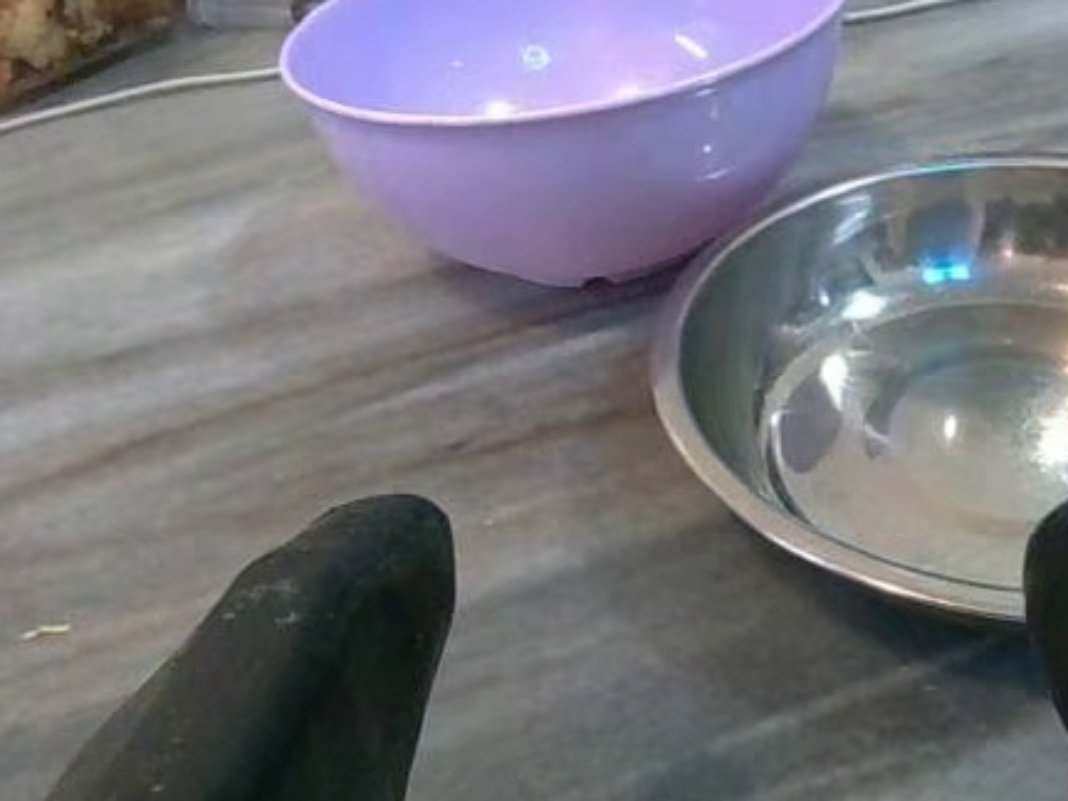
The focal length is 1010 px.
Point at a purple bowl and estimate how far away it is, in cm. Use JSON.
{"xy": [567, 75], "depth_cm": 29.6}
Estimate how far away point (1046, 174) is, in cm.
22.4
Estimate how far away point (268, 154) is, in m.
0.36
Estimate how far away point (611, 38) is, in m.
0.29
